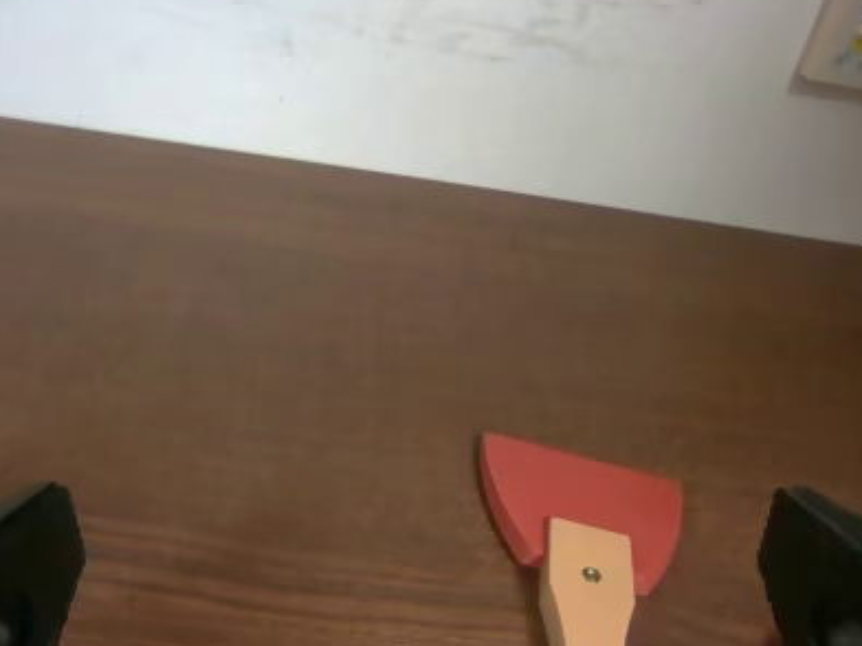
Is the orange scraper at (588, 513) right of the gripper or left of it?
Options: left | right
right
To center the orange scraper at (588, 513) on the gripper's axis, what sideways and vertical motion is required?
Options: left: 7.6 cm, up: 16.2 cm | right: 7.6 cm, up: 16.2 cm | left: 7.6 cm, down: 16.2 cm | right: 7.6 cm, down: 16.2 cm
right: 7.6 cm, down: 16.2 cm
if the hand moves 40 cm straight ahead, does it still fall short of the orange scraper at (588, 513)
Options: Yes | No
No
